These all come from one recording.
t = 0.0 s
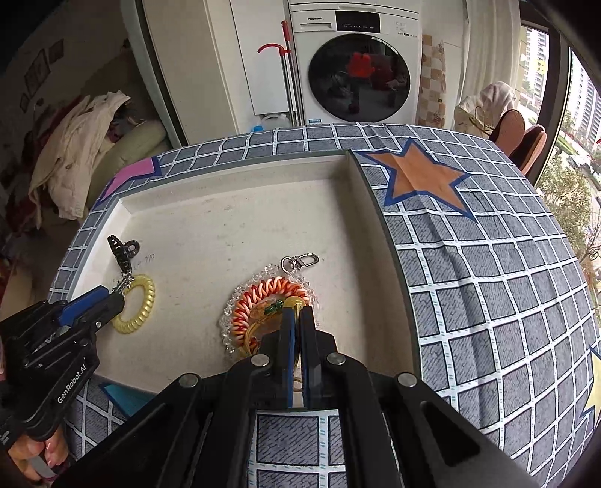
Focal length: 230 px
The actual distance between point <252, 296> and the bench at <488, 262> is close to 20.2 cm.
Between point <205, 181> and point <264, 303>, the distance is 15.7 cm.
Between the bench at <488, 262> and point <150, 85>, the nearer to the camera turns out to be the bench at <488, 262>.
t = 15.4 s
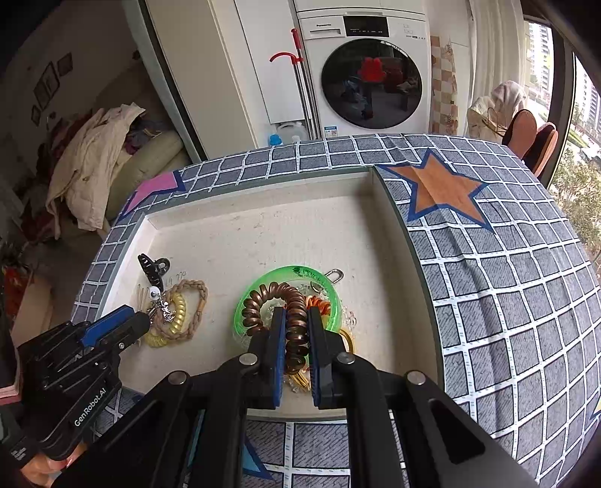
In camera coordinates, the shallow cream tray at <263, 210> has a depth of 25.0 cm.
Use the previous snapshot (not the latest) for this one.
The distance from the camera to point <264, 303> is 14.7 cm.
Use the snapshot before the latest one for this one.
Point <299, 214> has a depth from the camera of 20.6 cm.
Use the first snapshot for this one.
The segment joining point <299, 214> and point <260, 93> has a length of 112.0 cm.
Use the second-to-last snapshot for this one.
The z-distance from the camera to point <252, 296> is 14.9 cm.
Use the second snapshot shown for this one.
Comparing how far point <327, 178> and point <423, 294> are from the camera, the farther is point <327, 178>.
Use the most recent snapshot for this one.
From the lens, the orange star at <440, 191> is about 22.2 cm away.
